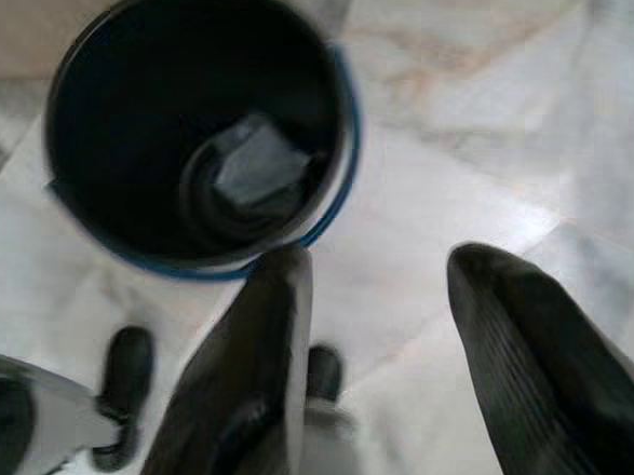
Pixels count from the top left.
From the viewpoint of this photo, pixel [606, 211] is 64.6 centimetres away.
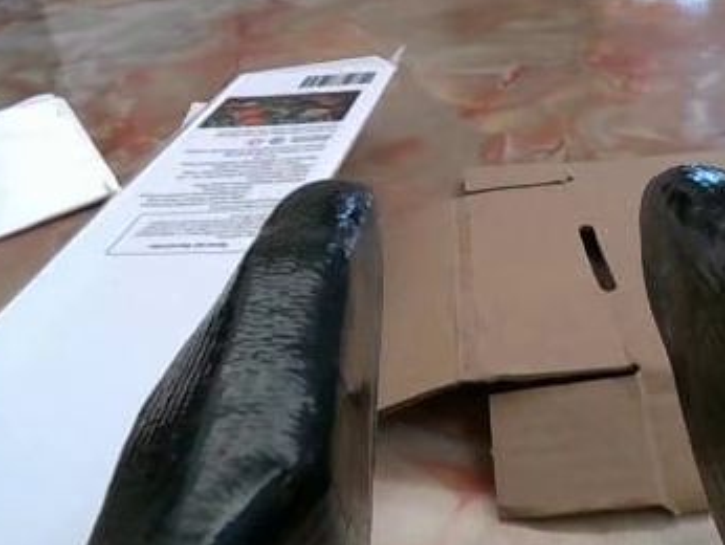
From the viewpoint of this photo, pixel [5, 359] is 18.5 centimetres away.
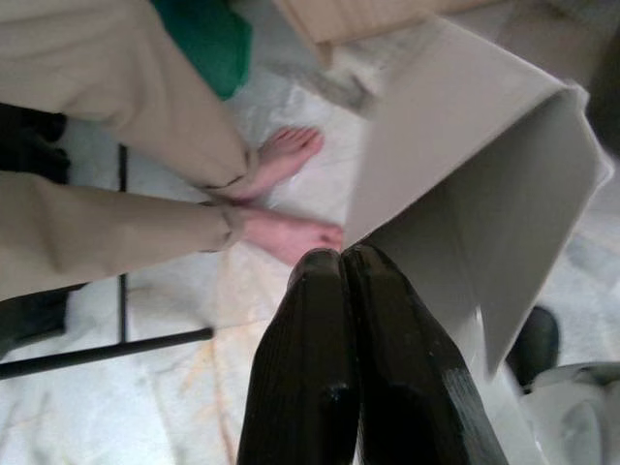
From the viewpoint of this photo, pixel [231, 191] is 64.7 centimetres away.
